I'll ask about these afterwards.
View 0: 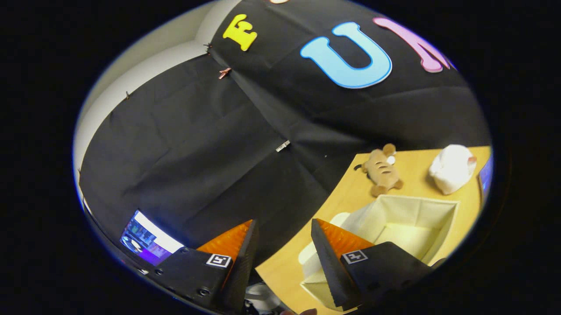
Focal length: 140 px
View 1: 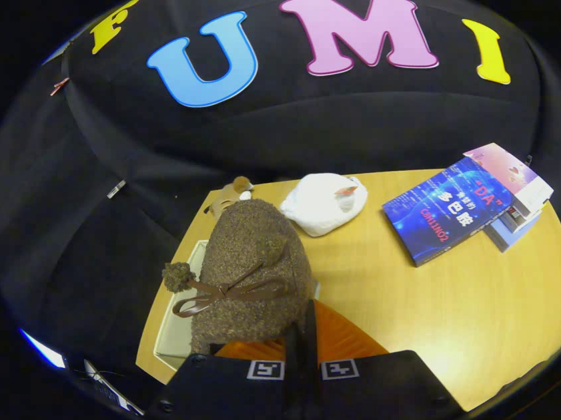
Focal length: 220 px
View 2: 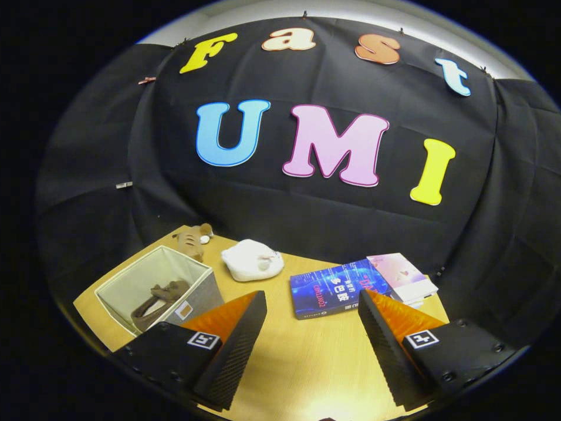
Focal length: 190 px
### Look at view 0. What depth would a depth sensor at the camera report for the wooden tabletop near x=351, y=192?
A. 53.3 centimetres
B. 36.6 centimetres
A

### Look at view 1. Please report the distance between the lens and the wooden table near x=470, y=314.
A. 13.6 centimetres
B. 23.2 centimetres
B

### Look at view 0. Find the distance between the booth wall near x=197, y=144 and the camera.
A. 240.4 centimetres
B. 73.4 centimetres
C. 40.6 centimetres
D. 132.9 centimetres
B

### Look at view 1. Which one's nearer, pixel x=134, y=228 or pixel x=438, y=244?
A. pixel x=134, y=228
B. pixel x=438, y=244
B

